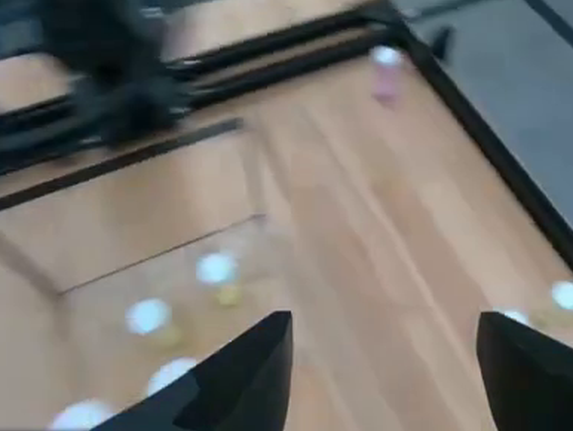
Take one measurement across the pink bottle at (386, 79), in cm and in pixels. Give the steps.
True span: about 7.1 cm
Edge pixels: (386, 46), (386, 103)
Span in pixels = 103 - 46 = 57 px
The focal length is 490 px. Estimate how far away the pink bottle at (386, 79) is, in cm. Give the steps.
Distance = focal length * true span / span in pixels = 490 * 7.1 / 57 = 61.0 cm
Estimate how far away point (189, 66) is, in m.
0.603
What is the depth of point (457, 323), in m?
0.482
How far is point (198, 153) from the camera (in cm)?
57.6
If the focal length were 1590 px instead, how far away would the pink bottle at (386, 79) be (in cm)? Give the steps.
Distance = focal length * true span / span in pixels = 1590 * 7.1 / 57 = 198.1 cm
